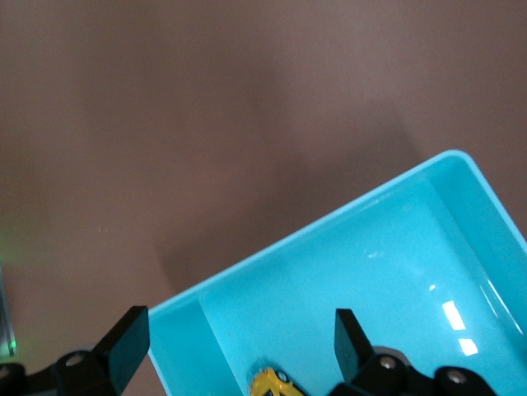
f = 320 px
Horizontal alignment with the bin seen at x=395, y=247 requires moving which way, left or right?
right
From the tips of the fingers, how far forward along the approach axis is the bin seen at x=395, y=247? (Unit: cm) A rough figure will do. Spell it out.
seventeen centimetres
